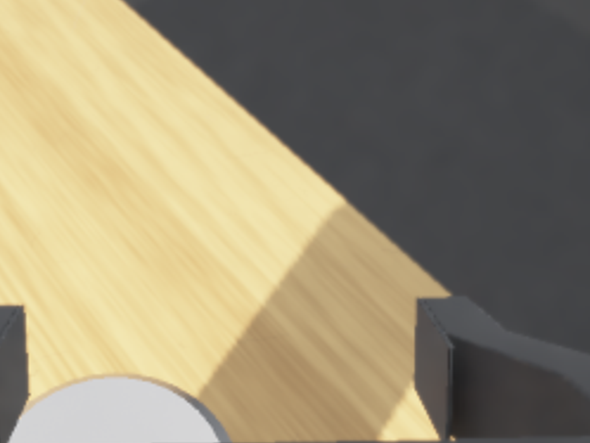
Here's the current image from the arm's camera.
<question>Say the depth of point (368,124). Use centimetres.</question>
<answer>I'd say 186.2 cm.</answer>
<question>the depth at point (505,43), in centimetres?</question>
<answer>Point (505,43) sits about 209.6 cm away.</answer>
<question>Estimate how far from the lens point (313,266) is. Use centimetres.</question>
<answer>It's about 41.8 cm away.</answer>
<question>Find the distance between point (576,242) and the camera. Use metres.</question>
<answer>Close to 1.692 m.</answer>
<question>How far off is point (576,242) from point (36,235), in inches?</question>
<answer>Close to 56.4 in.</answer>
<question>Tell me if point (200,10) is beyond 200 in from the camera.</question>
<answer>no</answer>
